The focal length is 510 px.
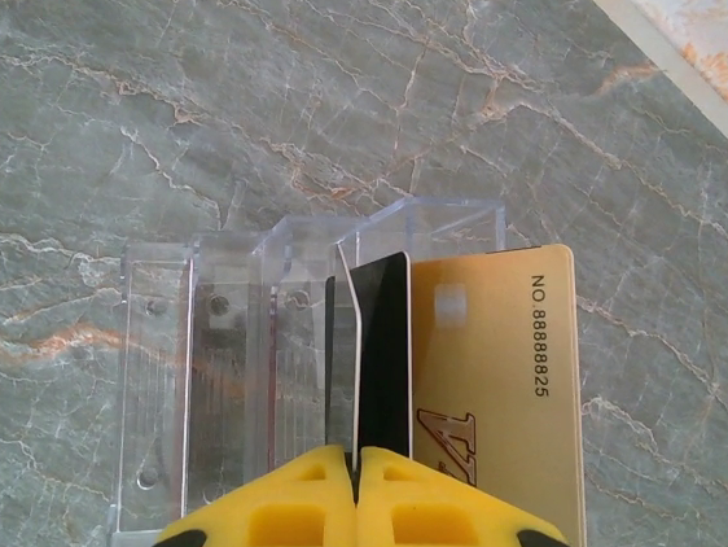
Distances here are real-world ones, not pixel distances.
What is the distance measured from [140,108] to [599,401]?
22.8 centimetres

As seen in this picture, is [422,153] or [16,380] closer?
[16,380]

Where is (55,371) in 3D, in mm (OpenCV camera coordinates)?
(-111, 35, 179)

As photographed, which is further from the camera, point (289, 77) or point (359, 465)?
point (289, 77)

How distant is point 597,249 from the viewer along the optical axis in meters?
0.233

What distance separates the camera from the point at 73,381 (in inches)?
7.06

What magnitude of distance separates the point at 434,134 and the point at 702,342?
0.161m

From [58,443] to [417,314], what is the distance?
0.141m

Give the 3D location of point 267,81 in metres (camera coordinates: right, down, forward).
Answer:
(-0.040, -0.080, 0.210)

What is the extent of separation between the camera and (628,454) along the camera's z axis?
22.3 cm

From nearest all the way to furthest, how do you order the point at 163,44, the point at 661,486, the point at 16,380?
the point at 16,380 → the point at 163,44 → the point at 661,486

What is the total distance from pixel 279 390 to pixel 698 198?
8.72 inches

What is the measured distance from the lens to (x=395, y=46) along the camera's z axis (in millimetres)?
225

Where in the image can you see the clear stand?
(200, 364)

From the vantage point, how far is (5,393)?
0.174 m

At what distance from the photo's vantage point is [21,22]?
19.2 cm

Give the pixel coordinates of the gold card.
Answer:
(495, 364)

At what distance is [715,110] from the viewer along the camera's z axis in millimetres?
263

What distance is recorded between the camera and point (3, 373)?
17.5cm
